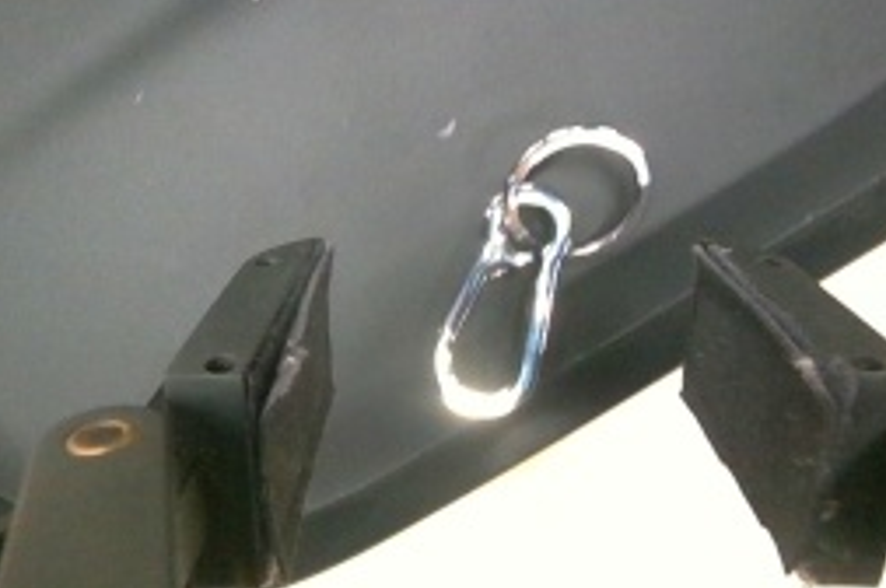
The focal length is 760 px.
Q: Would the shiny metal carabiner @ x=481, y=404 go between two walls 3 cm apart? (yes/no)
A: yes
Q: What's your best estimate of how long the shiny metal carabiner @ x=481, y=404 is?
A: I'd put the shiny metal carabiner @ x=481, y=404 at 4.9 cm.
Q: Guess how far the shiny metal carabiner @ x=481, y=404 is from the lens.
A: Close to 16.2 cm.
